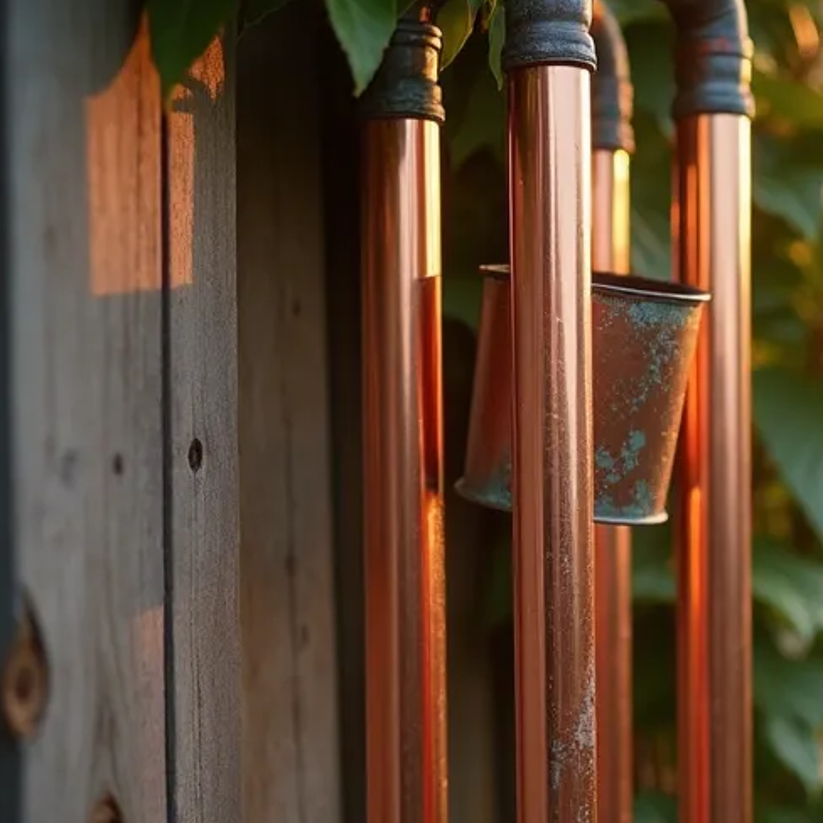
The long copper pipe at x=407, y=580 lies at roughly 0.822 meters from the camera.
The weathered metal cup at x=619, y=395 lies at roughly 0.829 meters from the camera.
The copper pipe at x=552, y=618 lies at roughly 0.782 meters from the camera.
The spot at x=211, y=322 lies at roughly 0.774 meters from the camera.
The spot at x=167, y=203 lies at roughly 0.746 meters from the camera.
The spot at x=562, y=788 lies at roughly 0.785 meters from the camera.
